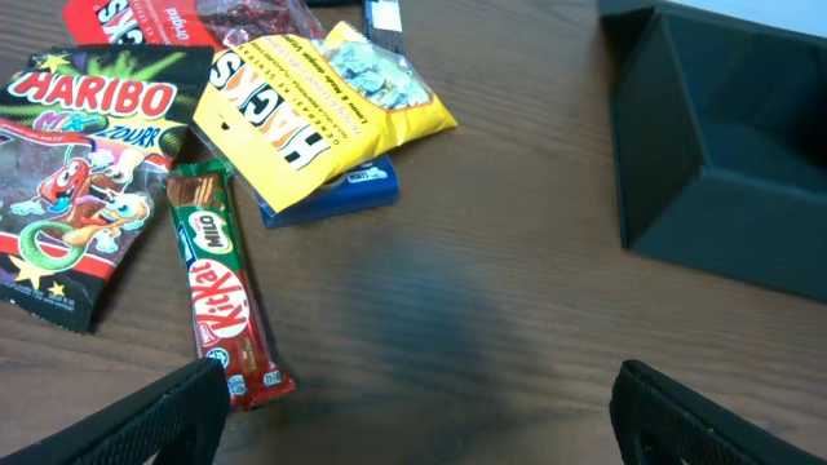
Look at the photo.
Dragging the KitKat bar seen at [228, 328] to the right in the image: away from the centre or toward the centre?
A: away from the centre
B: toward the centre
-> B
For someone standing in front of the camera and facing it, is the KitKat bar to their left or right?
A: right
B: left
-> A
